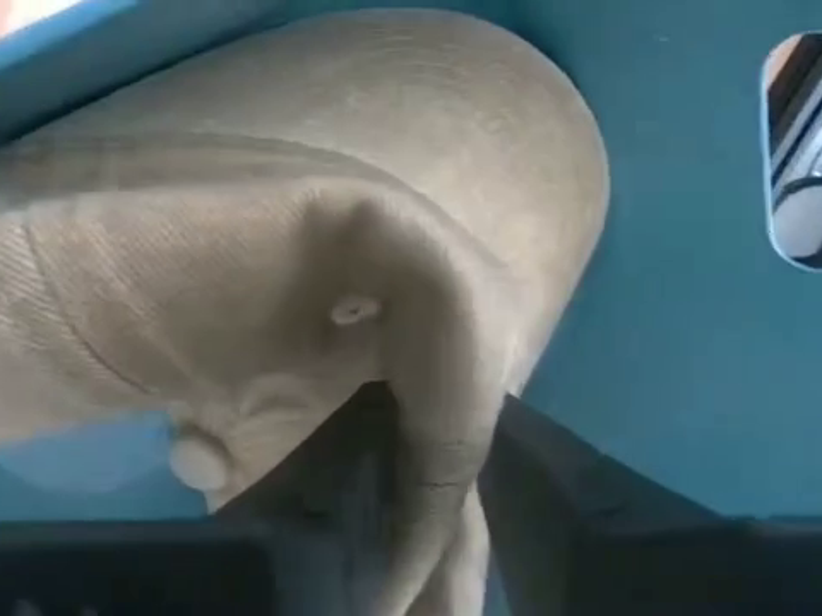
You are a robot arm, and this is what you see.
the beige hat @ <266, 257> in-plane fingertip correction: left: 28 millimetres; up: 33 millimetres
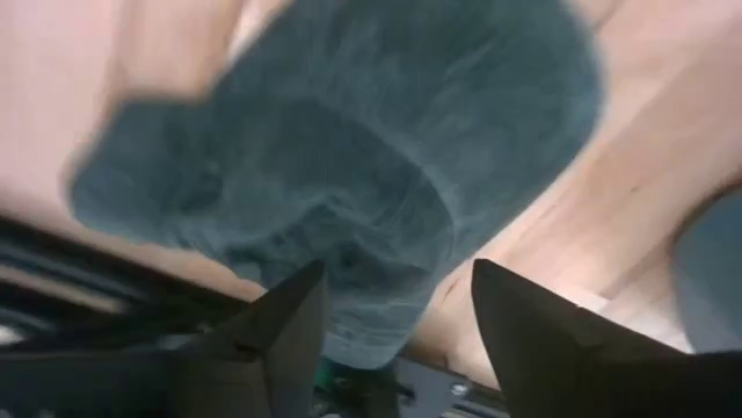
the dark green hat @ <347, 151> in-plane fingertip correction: left: 19 millimetres; up: 25 millimetres
